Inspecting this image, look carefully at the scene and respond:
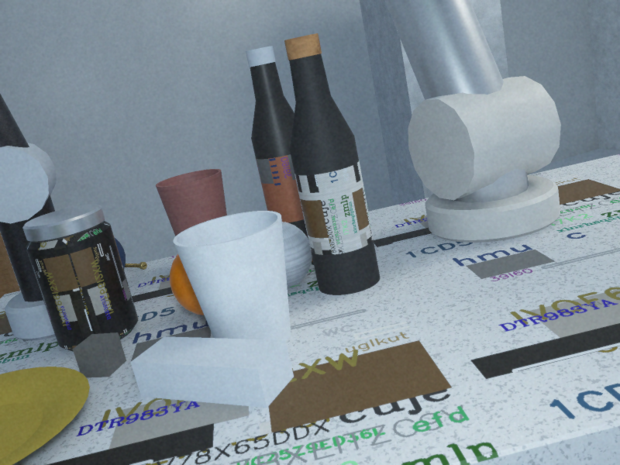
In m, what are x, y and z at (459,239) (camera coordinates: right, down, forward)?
(0.154, 0.007, 0.662)

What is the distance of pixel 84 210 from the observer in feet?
1.912

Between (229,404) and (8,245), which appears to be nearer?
(229,404)

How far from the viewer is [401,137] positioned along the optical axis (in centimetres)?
237.0

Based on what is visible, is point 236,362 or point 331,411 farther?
point 236,362

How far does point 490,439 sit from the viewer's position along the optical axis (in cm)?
35.0

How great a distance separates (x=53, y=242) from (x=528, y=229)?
17.62 inches

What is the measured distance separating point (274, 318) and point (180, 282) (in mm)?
118

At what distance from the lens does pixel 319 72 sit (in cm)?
55.6

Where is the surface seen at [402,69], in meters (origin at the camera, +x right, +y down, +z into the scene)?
(0.309, -0.544, 2.147)

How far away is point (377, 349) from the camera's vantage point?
1.565 feet

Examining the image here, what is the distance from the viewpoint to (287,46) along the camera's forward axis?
1.817ft

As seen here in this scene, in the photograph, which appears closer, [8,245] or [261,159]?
[8,245]

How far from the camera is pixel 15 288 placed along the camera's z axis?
2.671 meters

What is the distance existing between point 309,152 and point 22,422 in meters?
0.308

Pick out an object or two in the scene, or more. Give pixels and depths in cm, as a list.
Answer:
- bottle (328, 178): 56.2 cm
- block (100, 355): 51.9 cm
- jar (80, 274): 56.3 cm
- cup (239, 274): 47.9 cm

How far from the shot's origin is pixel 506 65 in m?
2.159

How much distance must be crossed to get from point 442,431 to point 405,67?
188.8 centimetres
